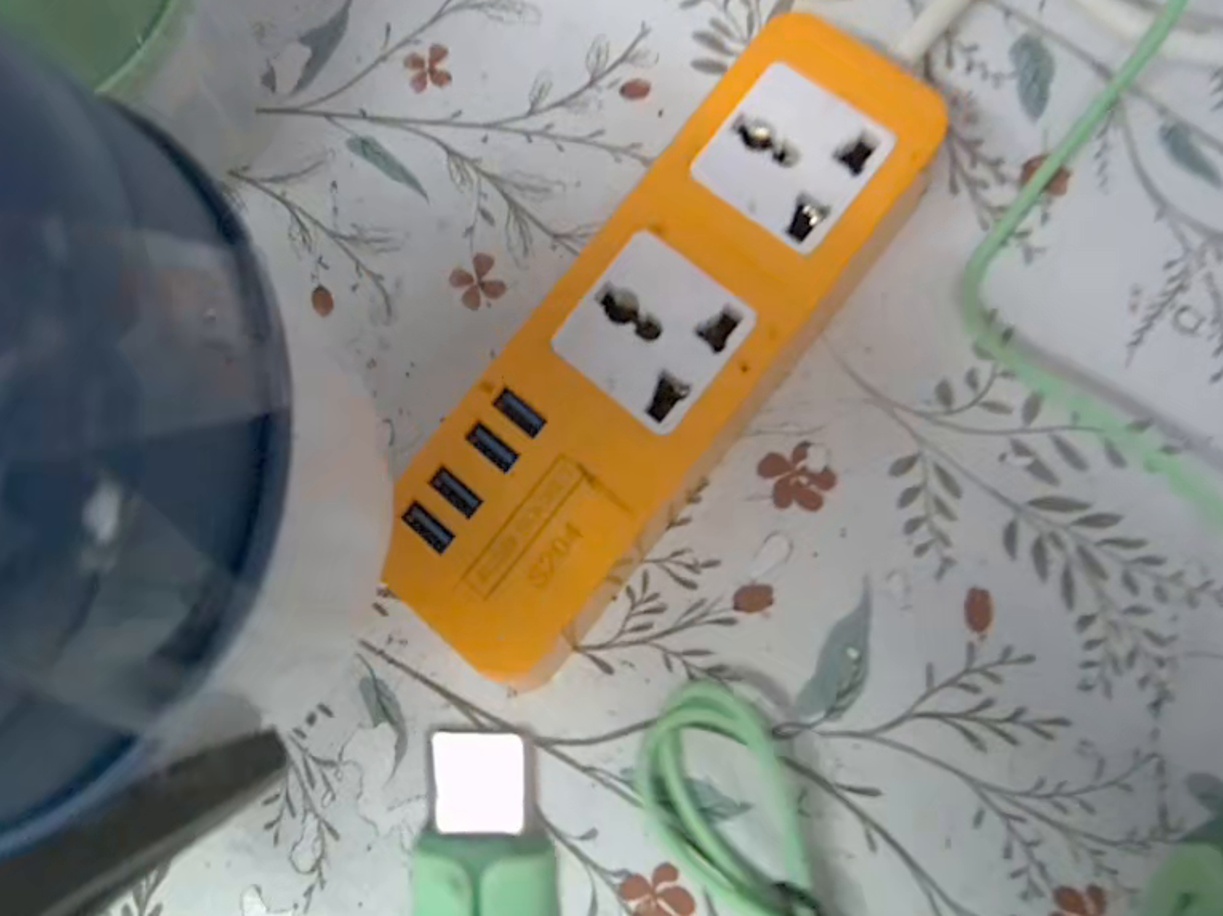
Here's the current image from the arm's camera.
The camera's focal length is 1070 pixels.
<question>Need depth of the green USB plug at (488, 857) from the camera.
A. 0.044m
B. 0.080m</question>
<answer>B</answer>
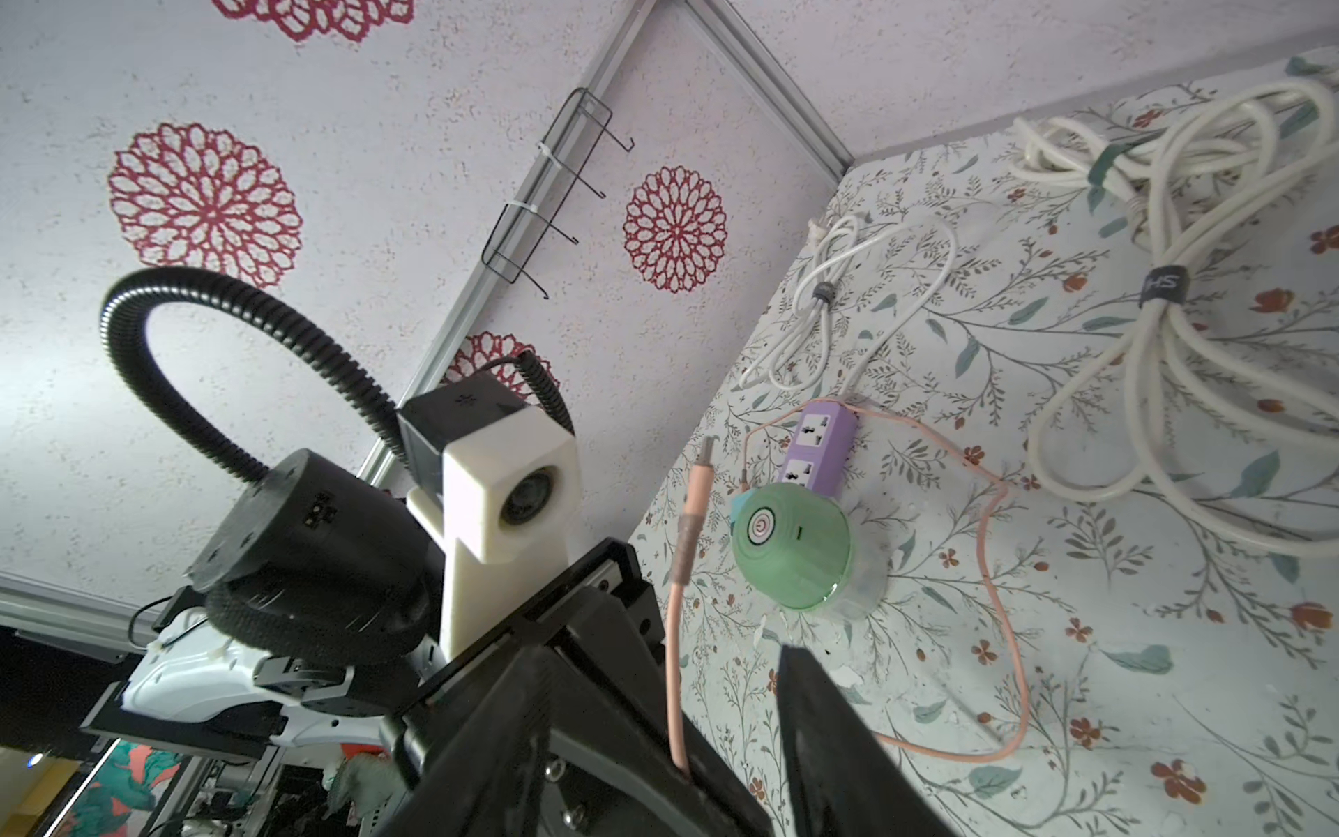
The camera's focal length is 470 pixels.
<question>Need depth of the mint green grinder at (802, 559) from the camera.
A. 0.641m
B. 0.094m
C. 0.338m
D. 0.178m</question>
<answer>C</answer>
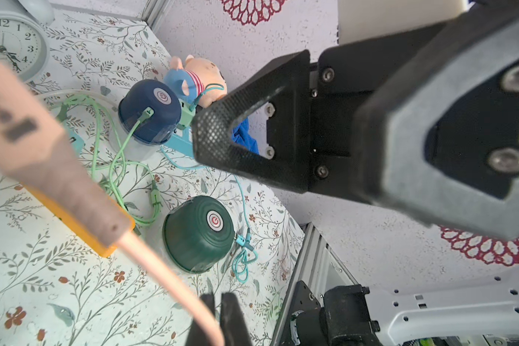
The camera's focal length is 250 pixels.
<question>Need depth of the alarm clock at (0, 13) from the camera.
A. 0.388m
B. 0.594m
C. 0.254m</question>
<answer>C</answer>
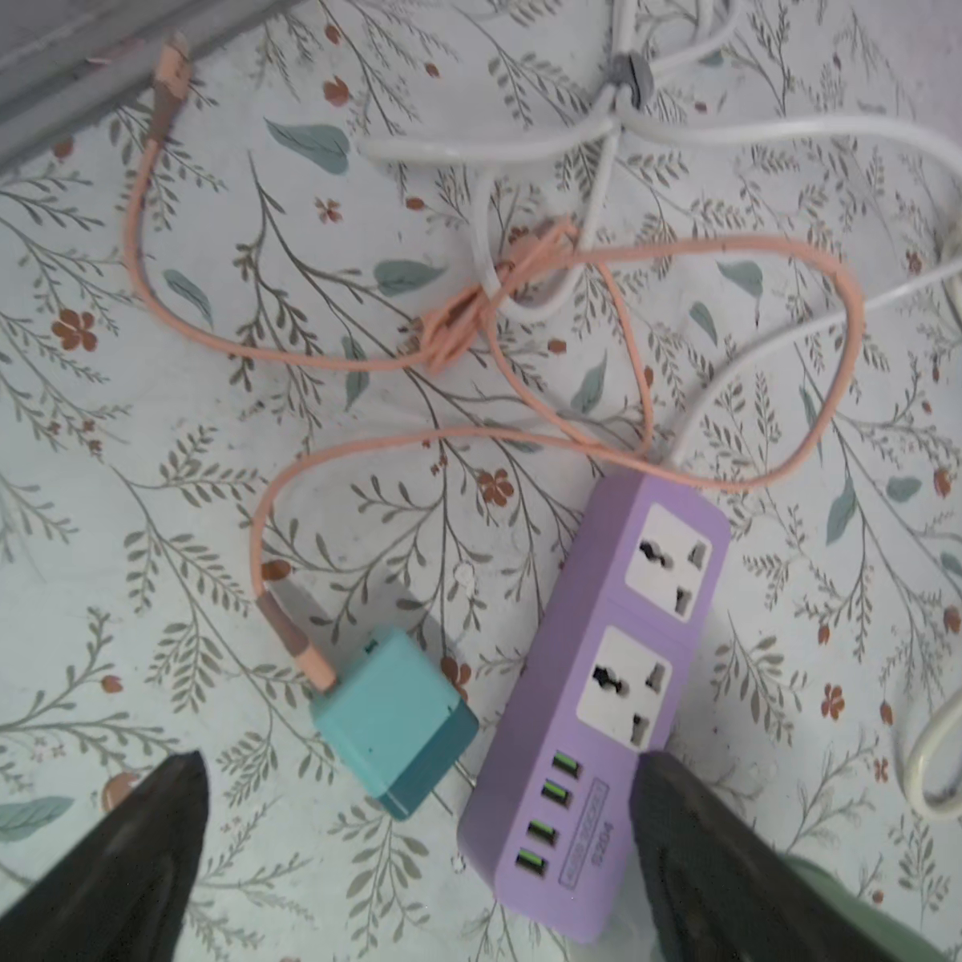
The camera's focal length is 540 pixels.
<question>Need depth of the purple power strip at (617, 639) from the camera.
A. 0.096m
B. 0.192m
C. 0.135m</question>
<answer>B</answer>
